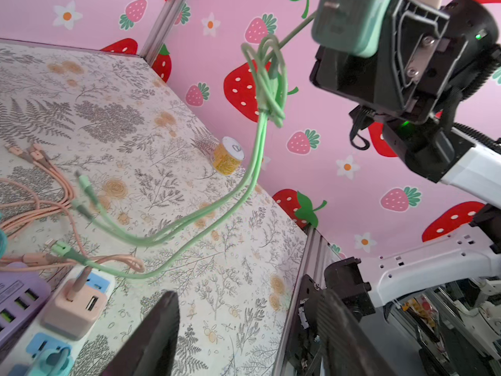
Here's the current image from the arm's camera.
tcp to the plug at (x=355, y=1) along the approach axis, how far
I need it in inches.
about 3.0 in
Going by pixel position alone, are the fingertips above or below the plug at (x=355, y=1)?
below
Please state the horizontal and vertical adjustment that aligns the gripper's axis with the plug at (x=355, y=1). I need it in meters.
0.051 m to the right, 0.094 m up
